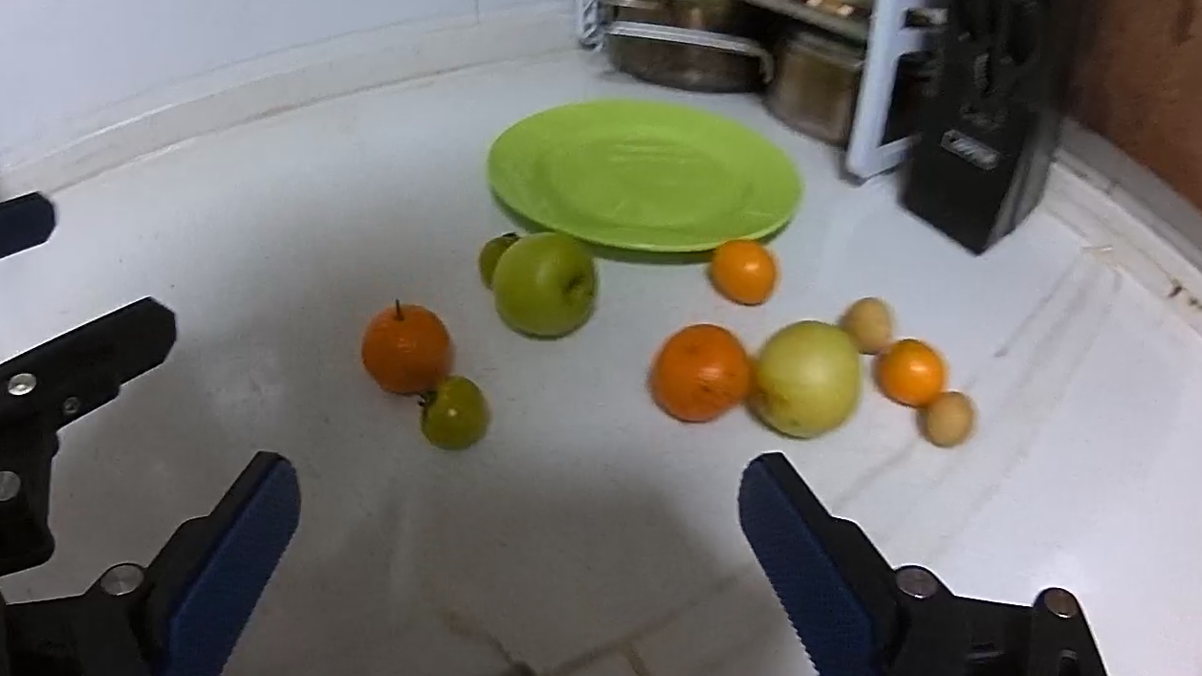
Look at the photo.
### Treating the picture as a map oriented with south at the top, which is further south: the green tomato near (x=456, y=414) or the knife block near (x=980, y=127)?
the knife block

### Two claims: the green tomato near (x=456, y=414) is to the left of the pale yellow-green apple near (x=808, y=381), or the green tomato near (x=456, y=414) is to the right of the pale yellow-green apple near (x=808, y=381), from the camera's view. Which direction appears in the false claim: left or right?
right

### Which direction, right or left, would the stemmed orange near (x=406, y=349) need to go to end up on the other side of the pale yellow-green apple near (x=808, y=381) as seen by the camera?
right

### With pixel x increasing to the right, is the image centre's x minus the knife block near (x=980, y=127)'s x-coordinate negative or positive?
negative

